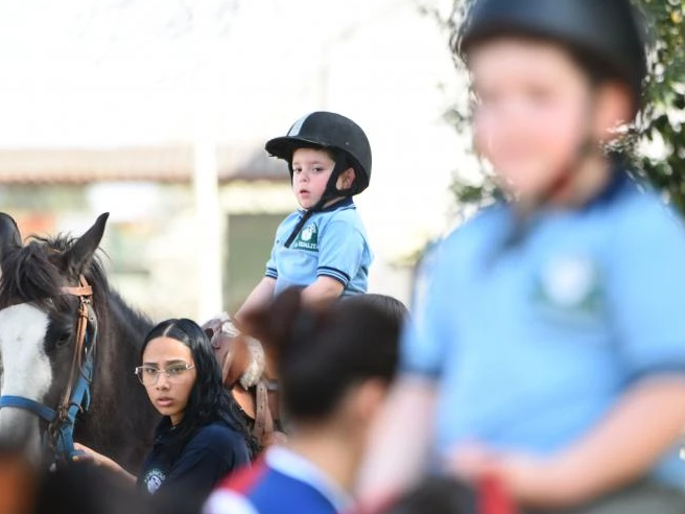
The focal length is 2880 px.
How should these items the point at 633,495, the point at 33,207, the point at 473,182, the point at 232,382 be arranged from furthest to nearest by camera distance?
the point at 33,207 > the point at 473,182 > the point at 232,382 > the point at 633,495

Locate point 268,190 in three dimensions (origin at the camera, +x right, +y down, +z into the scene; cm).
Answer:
(-112, -101, 4363)

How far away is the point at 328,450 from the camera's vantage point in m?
5.55

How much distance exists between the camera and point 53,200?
69891 millimetres

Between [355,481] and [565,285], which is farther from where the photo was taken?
[355,481]

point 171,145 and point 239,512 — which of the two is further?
point 171,145

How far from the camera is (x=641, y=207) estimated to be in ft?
15.9

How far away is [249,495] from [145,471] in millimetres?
6181

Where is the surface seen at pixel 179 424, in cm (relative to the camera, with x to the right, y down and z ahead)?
(-66, 68, 1166)

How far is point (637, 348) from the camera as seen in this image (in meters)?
4.59

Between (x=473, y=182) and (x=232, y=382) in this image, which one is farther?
(x=473, y=182)

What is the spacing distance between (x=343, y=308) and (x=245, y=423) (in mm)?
7311

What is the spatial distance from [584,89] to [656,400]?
0.69 m

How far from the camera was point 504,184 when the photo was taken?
19.8 ft

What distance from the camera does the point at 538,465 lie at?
4.42m

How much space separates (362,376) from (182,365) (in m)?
6.22

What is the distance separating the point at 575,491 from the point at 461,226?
1243 mm

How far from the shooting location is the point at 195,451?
1101 centimetres

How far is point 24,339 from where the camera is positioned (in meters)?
13.1

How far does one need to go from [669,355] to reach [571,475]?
0.93ft

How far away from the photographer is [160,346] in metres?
12.0

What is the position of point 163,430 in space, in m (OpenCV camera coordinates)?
(-0.74, 0.72, 11.93)

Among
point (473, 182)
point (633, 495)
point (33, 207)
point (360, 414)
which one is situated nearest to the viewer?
point (633, 495)
